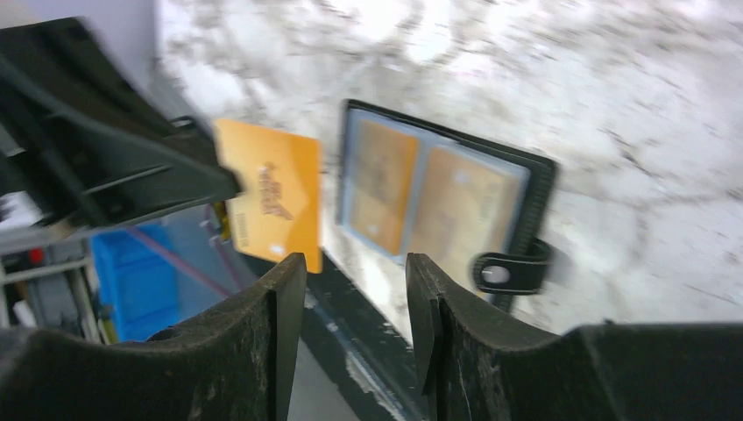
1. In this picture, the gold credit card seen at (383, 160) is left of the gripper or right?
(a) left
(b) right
b
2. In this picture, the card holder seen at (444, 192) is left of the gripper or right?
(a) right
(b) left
a
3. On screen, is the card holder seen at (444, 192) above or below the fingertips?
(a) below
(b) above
b
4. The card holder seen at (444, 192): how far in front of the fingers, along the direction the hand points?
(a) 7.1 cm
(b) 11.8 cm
a
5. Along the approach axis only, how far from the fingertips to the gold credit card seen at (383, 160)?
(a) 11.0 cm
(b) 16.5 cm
a
